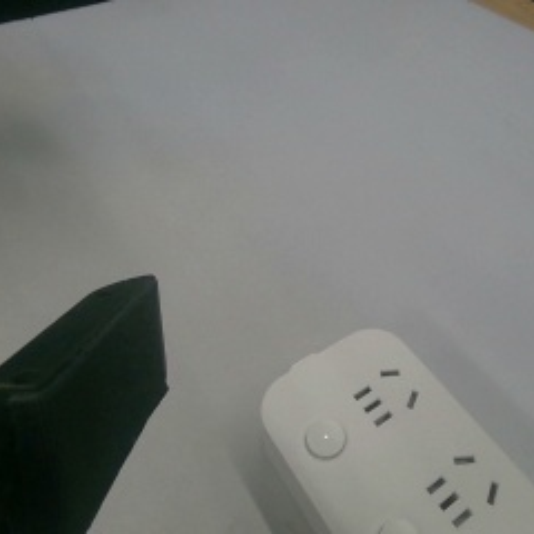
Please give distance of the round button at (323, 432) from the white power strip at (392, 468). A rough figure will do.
The estimated distance from the white power strip at (392, 468) to the round button at (323, 432) is 3 cm.
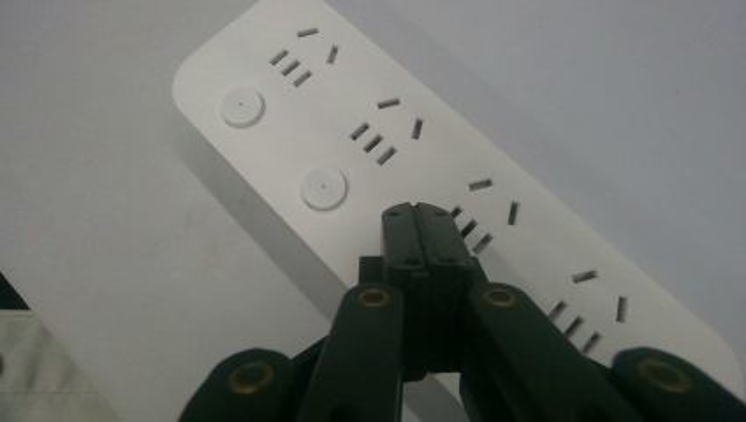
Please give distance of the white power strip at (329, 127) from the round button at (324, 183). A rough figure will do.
The estimated distance from the round button at (324, 183) to the white power strip at (329, 127) is 2 cm.
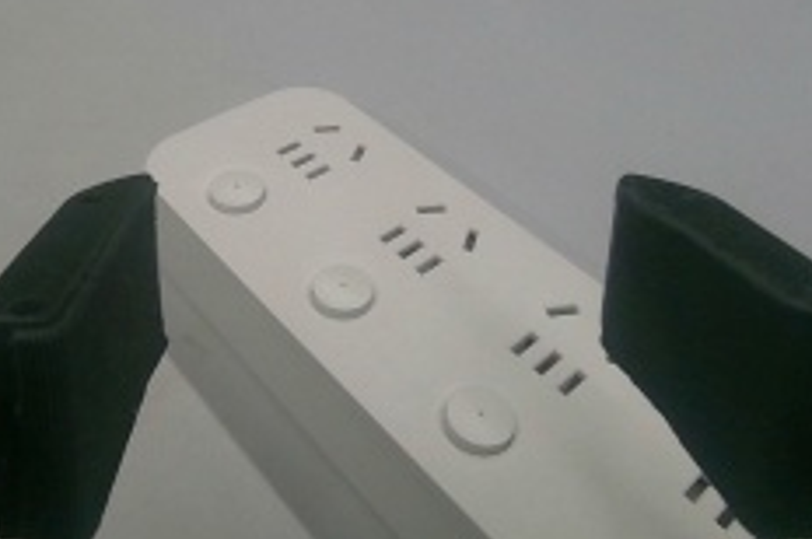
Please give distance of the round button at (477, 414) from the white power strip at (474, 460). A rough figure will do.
The estimated distance from the white power strip at (474, 460) to the round button at (477, 414) is 1 cm.
